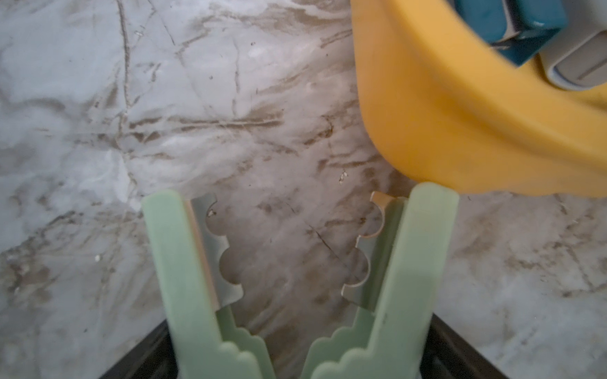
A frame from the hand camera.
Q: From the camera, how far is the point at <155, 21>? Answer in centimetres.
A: I'd estimate 12.9 centimetres.
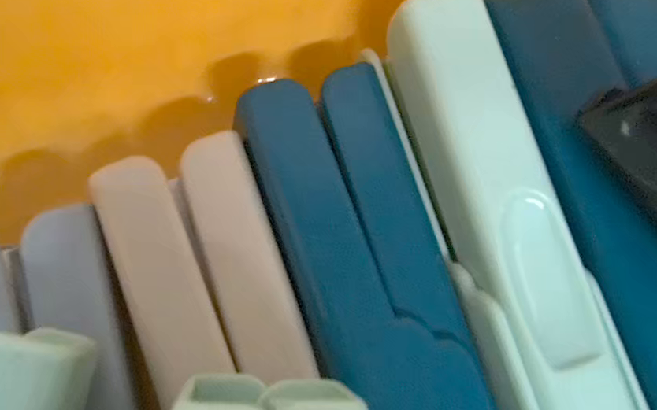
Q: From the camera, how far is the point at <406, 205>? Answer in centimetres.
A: I'd estimate 11.7 centimetres.
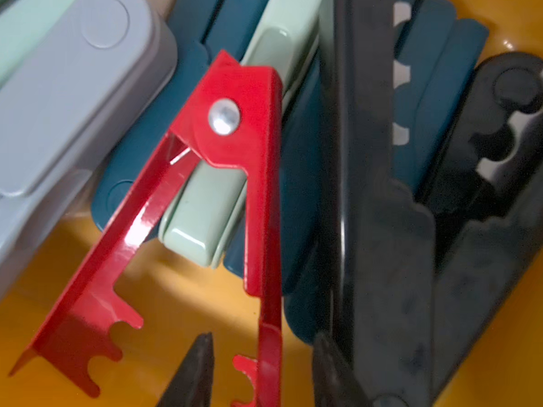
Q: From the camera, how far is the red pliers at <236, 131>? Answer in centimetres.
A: I'd estimate 8.7 centimetres.
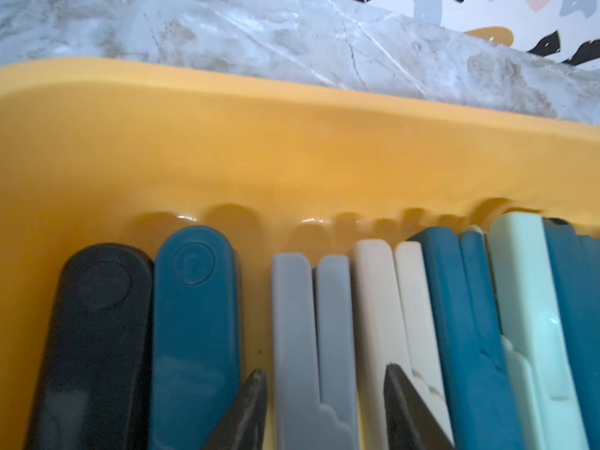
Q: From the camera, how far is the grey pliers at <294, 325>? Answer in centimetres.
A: I'd estimate 9.9 centimetres.
